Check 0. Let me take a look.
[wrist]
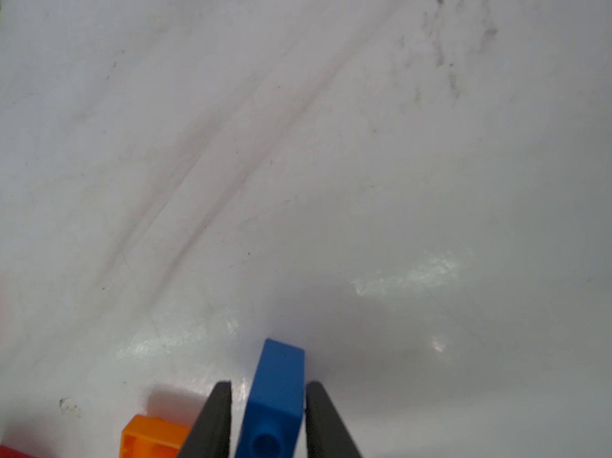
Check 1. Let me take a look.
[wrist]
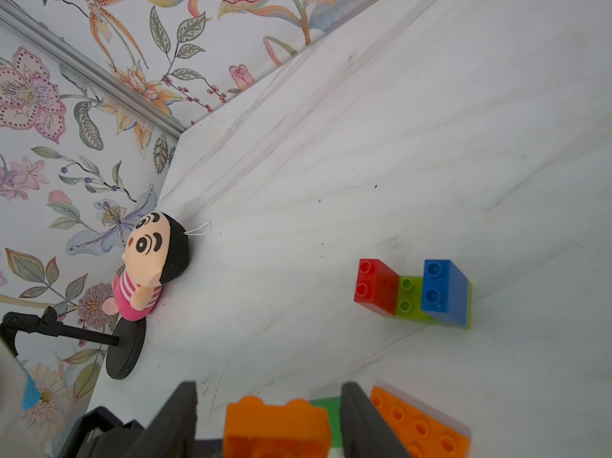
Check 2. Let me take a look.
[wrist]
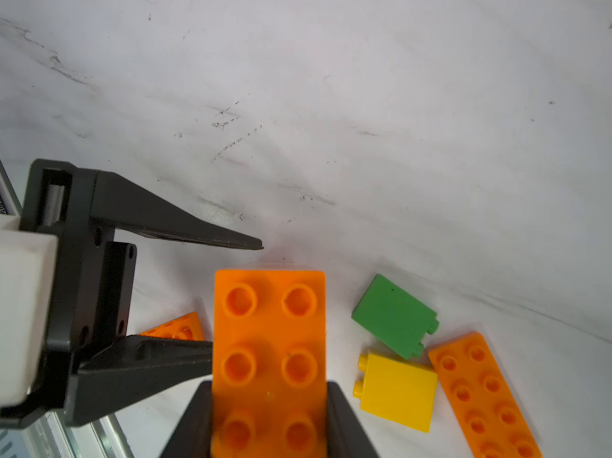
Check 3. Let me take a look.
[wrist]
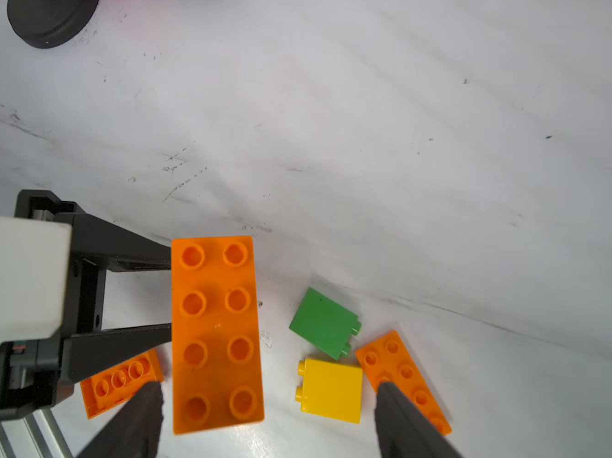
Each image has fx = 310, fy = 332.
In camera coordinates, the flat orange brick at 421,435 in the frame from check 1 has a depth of 20.7 centimetres.
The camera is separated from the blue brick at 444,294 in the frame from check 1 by 19.7 centimetres.
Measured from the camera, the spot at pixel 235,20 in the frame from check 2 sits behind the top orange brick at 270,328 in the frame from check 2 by 17.0 centimetres.
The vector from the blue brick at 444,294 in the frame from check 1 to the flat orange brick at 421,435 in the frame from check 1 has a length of 8.7 centimetres.
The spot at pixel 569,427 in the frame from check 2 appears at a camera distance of 18.8 centimetres.
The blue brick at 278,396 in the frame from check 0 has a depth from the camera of 8.3 centimetres.
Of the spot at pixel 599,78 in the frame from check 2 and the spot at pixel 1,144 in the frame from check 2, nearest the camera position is the spot at pixel 599,78 in the frame from check 2.
